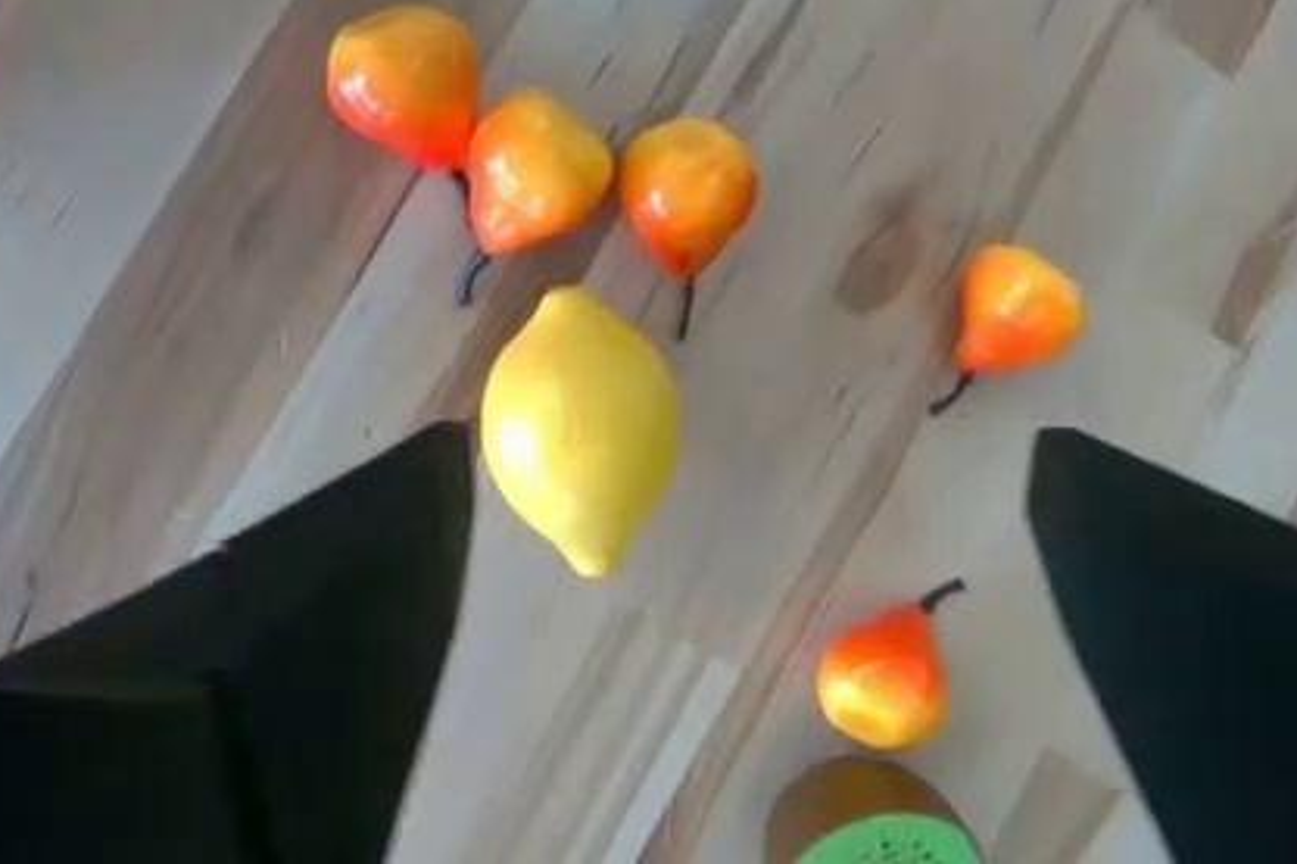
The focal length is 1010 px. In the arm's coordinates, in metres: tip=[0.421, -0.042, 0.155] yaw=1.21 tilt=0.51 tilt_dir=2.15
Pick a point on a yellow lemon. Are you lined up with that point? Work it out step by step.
Yellow lemon: pixel (578, 416)
Where the gripper would land: (555, 430)
Error right in the picture ≈ 0.005 m
Error up in the picture ≈ 0.003 m
Picture right, in the arm's axes = (cos(yaw), sin(yaw)) = (cos(1.21), sin(1.21)) = (0.353, 0.936)
Picture up, in the arm's axes = (-sin(yaw), cos(yaw)) = (-0.936, 0.353)
Move = error right × picture right + error up × picture up = 0.005 × (0.353, 0.936) + 0.003 × (-0.936, 0.353) = (-0.001, 0.006) m
Target = tip + move = (0.421, -0.042) + (-0.001, 0.006) = (0.420, -0.036) m
Length of the move = √((-0.001)² + 0.006²) = 0.006 m
Lined up (within 0.02 m)? 0.006 < 0.02, so yes
